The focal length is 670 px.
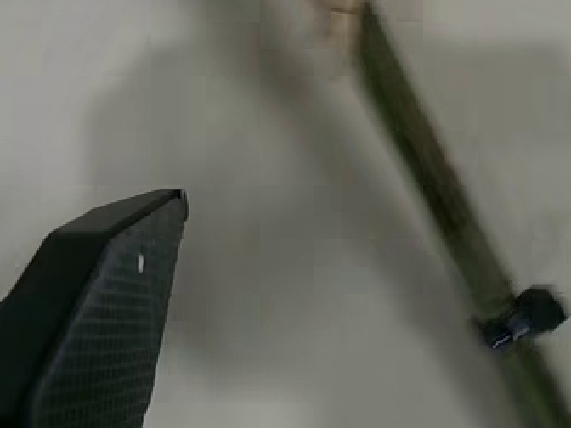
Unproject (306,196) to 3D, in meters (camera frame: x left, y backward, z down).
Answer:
(-0.004, -0.134, -0.004)

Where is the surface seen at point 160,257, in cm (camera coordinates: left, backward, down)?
(1.7, -9.7, 0.6)

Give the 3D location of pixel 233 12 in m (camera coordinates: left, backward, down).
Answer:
(0.010, -0.134, -0.040)

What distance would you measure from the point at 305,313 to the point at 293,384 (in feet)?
0.05

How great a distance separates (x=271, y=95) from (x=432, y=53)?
0.03 meters

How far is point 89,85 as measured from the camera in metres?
0.14

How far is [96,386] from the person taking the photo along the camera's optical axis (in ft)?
0.24

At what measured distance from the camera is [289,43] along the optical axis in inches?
5.23

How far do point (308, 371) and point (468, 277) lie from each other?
0.120 feet

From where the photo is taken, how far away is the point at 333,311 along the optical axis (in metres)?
0.14

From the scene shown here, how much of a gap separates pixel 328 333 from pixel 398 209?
28 mm

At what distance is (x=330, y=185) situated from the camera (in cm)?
13.3

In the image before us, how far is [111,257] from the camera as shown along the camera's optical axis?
0.256ft

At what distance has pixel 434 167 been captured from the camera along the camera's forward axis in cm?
12.7

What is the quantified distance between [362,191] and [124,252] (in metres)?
0.06

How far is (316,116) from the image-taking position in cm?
13.3

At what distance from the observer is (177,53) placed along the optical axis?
13.6 centimetres

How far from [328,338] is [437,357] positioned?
22 millimetres
